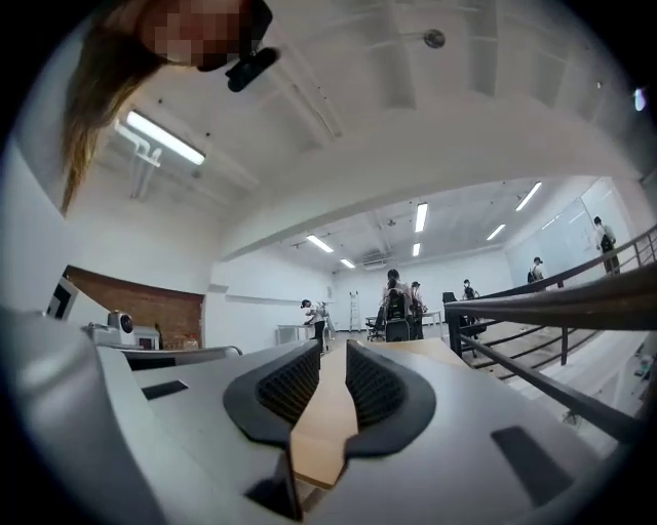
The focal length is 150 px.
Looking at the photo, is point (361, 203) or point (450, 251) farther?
point (450, 251)

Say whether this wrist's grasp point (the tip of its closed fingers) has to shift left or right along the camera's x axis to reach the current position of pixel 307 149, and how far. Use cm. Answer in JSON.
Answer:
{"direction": "left", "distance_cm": 40.7}

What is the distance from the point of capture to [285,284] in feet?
15.15

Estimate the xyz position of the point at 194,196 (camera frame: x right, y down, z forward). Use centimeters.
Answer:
(-278.6, -136.7, 238.9)

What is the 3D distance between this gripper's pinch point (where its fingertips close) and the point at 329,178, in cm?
220.2

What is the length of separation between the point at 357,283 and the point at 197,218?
590.2 centimetres

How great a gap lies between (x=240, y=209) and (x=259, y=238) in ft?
3.37

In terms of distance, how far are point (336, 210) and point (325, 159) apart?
0.93 meters

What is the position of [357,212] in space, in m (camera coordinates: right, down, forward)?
(0.318, -0.641, 1.882)

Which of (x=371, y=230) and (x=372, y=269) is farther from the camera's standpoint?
(x=372, y=269)

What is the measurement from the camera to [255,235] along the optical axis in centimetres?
239.6

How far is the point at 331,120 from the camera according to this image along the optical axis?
1.78 metres

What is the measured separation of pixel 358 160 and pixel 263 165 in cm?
175.0

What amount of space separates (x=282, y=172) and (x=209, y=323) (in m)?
3.07

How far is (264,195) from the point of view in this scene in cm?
249.5

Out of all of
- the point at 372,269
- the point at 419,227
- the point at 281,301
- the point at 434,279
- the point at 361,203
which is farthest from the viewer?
the point at 372,269

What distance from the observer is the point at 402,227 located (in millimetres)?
4636

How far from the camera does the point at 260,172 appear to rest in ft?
8.27

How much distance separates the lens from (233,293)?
302.7 cm

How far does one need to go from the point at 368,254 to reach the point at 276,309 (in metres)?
4.26

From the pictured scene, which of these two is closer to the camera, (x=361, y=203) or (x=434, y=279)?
(x=361, y=203)

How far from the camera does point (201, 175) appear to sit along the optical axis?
2169mm

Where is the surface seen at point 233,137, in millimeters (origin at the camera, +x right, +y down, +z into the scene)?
(-1537, -1964, 1782)

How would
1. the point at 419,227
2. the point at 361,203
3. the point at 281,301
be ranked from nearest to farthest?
the point at 361,203, the point at 419,227, the point at 281,301

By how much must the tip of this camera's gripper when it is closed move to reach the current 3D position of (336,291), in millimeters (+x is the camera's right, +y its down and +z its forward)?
(177, 1181, 6666)

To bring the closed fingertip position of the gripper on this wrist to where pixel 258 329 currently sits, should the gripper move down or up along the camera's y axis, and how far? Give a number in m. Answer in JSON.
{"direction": "down", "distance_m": 1.565}

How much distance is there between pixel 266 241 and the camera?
7.865 feet
